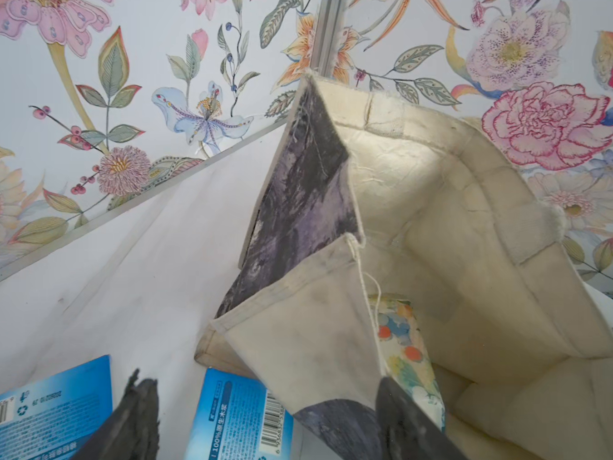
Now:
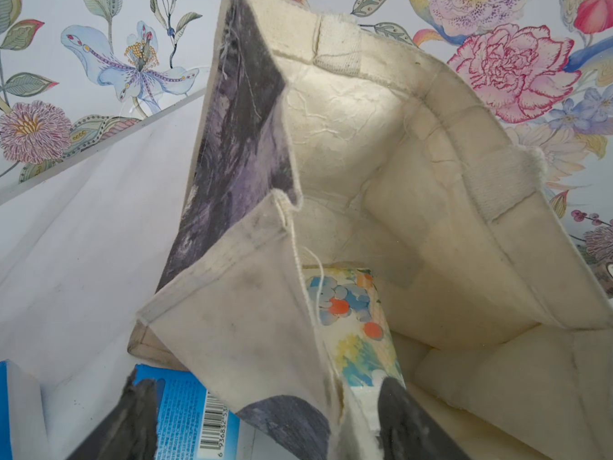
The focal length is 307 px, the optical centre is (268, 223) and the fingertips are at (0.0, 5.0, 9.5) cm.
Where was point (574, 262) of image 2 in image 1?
[586, 301]
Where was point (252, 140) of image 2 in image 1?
[318, 191]
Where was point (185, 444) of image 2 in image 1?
[249, 438]
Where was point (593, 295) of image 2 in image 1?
[602, 329]
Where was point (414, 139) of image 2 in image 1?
[452, 189]
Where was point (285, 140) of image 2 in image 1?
[351, 197]
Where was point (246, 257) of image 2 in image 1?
[317, 279]
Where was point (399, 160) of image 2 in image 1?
[438, 206]
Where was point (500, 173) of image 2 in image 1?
[526, 224]
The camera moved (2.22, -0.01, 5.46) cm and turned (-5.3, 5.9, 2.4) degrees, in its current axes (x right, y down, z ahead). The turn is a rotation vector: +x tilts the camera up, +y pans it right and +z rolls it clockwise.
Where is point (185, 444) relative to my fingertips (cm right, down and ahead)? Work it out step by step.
Match in image 1: (249, 438)
Lens distortion: small
Without the rotation = (249, 438) rotated by (5.3, -5.9, -2.4) degrees = (227, 401)
Parallax in y = 401 − 444 = -43 px
Pixels from centre = 401 − 223 = 178 px
Depth = (focal length × move down − pixels from centre × move ahead) / parallax = (307 × (-0.01) − 178 × 5.46) / (-43) = (-3.07 − 971.88) / (-43) = -974.95 / (-43) = 22.7 cm
Right of the camera ≈ -6.2 cm
Down from the camera ≈ 15.4 cm
From the fingertips = (right, down, depth) − fingertips = (-6.2, 15.4, 22.7) − (0.0, 5.0, 9.5) = (-6.2, 10.4, 13.2) cm
Would closing now pinch that exact spot? no
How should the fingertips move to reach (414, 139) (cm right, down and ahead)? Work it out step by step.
Match in image 1: (452, 189)
Lens distortion: small, but non-square pixels can throw off triangulation
Depth by eye ≈ 24.3 cm
Right of the camera ≈ 11.6 cm
Down from the camera ≈ -6.2 cm
From the fingertips = (right, down, depth) − fingertips = (11.6, -6.2, 24.3) − (0.0, 5.0, 9.5) = (11.6, -11.2, 14.8) cm
Would closing now pinch that exact spot? no
